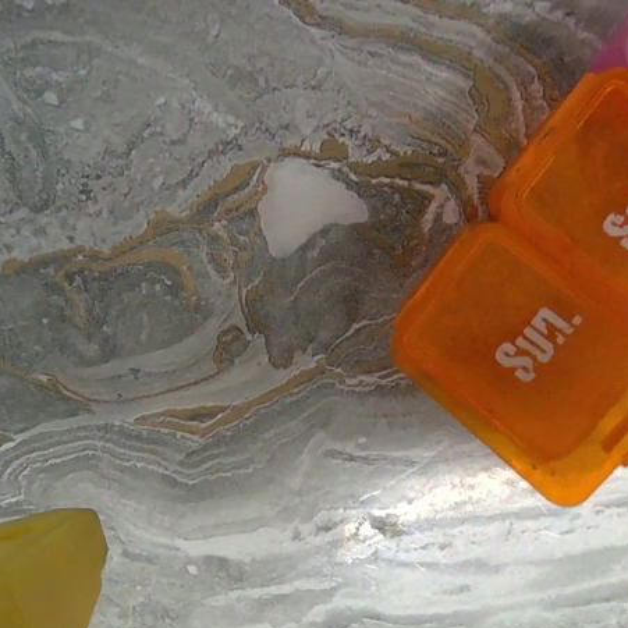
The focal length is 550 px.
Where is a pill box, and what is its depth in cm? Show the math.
Position in the image: (568, 393)
Endpoints: (479, 436), (586, 298)
Span in pixels = sqrt((586 - 479)^2 + (436 - 298)^2) = 175 px
Physical span ≈ 3.0 cm
Depth = focal length * physical span / span in pixels = 550 * 3.0 / 175 = 9.4 cm
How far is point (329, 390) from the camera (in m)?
0.119
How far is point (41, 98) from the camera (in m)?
0.107
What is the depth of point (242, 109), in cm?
10.6
